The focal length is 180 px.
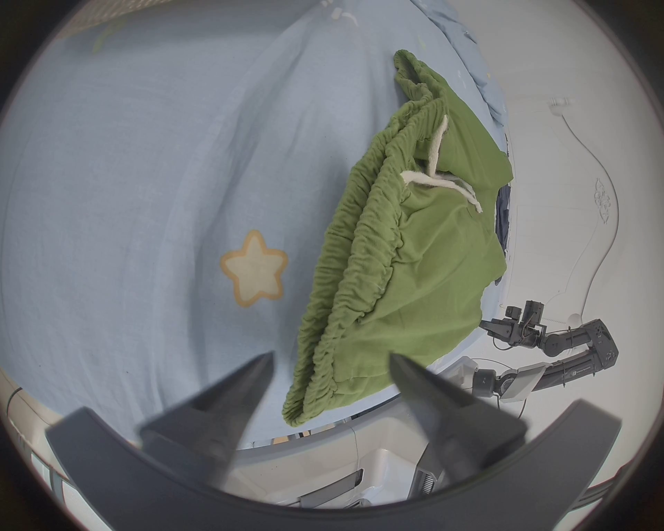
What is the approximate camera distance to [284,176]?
89 millimetres

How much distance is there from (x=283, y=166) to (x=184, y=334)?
10.0cm

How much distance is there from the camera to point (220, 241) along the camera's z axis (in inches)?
3.00

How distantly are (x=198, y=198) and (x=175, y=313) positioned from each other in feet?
0.179

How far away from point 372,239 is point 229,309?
8.0 centimetres

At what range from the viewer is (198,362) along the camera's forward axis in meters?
0.073

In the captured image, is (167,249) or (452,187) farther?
(452,187)

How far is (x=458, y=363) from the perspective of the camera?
40.5 cm

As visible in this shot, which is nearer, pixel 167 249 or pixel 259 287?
pixel 167 249

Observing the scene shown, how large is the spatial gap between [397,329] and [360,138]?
149 millimetres

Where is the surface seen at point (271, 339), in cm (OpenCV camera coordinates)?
(-3.5, 4.3, 9.7)

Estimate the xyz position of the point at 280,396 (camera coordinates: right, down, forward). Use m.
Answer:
(-0.035, 0.089, 0.103)

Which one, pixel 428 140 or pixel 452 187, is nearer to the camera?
pixel 428 140

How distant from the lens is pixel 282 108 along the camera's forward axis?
0.079 m

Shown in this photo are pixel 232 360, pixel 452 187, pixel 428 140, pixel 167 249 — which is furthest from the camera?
pixel 452 187

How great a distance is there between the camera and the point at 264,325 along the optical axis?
3.67 inches

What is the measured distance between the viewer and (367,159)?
96 mm

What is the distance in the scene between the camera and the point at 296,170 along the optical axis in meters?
0.092

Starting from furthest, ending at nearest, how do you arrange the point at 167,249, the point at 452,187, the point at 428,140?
1. the point at 452,187
2. the point at 428,140
3. the point at 167,249

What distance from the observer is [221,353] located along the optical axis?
80 mm

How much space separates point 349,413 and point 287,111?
26.3cm

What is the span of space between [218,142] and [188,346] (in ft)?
0.331

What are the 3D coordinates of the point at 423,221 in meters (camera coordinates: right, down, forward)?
(0.067, -0.033, 0.120)
